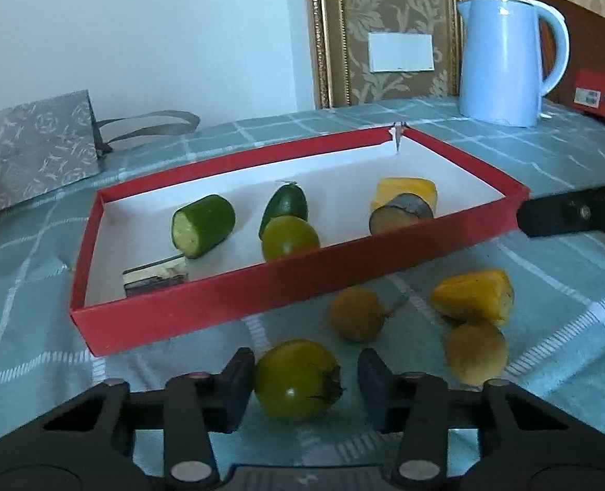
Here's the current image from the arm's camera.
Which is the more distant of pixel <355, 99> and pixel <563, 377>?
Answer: Between pixel <355, 99> and pixel <563, 377>, the one lying at greater depth is pixel <355, 99>.
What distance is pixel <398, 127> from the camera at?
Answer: Pixel <398, 127> sits 40.5 centimetres from the camera.
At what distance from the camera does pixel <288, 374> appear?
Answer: The distance from the camera to pixel <288, 374> is 13.0 centimetres.
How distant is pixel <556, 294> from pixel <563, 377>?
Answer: Taking depth into account, pixel <563, 377> and pixel <556, 294> are 7.1 centimetres apart.
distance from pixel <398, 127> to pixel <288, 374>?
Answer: Pixel <288, 374> lies at a distance from pixel <398, 127> of about 34.4 centimetres.
